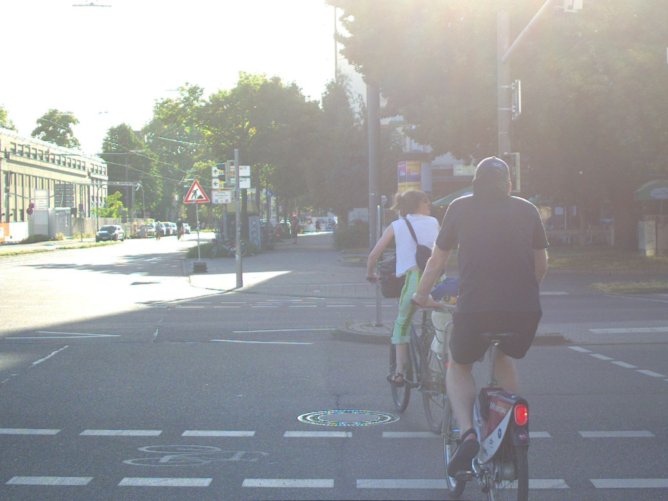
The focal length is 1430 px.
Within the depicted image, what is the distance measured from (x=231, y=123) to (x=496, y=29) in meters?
33.7

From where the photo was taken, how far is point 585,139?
129 ft

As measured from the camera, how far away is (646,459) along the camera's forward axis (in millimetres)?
9172

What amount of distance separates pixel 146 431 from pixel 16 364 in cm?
466

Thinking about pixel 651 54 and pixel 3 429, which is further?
pixel 651 54

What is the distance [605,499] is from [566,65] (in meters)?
29.2

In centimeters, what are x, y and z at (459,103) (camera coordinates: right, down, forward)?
(330, -385, 3766)

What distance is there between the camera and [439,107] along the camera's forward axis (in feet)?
124

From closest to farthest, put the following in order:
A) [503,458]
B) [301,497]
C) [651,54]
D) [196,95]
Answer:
[503,458] → [301,497] → [651,54] → [196,95]

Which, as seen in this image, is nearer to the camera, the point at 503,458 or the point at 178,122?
the point at 503,458

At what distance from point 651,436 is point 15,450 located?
14.4 feet

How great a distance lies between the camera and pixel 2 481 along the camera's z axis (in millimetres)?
8364

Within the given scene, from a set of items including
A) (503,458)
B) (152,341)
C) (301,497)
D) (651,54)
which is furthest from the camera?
(651,54)

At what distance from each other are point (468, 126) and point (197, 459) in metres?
28.9

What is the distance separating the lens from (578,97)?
35.7 meters

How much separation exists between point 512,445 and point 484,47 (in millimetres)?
31677

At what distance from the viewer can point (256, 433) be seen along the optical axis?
10.2m

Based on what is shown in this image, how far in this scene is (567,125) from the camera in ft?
120

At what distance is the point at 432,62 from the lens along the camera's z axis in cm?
3925

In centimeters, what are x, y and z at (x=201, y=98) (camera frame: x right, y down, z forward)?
(-641, -733, 6944)

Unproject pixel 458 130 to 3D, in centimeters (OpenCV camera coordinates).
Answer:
(327, -313, 3752)

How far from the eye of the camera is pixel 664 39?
34319mm

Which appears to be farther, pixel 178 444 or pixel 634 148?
pixel 634 148
